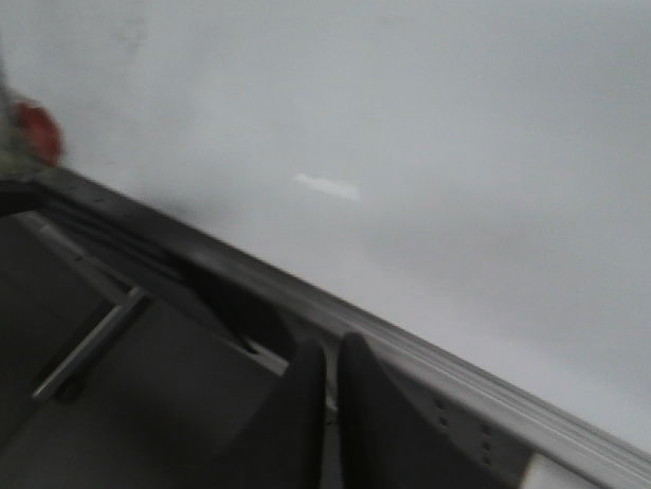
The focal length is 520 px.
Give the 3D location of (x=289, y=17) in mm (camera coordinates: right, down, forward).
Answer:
(-17, -110, 250)

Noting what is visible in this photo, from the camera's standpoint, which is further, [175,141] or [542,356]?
[175,141]

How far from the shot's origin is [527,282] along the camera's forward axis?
0.666 feet

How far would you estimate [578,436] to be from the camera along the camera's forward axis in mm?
200

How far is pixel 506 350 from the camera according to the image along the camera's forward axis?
21.1 centimetres

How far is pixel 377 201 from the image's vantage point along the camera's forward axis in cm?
23.5

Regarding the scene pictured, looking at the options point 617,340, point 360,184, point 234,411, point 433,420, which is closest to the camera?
point 617,340

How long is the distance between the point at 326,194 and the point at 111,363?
128.6 cm

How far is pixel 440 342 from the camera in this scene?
0.228 m

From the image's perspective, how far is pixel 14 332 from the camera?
116.1 cm

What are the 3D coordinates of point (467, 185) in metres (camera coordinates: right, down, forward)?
(0.058, -0.024, 0.211)

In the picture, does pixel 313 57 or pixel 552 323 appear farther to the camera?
pixel 313 57

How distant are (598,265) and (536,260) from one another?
2.1cm

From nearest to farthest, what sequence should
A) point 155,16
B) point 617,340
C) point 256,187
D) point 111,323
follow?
point 617,340
point 256,187
point 155,16
point 111,323

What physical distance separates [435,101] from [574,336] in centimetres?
10.8

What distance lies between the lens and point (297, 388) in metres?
0.089

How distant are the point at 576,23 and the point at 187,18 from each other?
0.202 m

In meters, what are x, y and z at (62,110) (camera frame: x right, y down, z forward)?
(-0.184, -0.094, 0.368)

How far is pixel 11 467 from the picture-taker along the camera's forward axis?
1254mm

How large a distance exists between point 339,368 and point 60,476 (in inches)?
54.12

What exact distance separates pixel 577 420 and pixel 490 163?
0.105 m

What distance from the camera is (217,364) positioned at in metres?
1.286
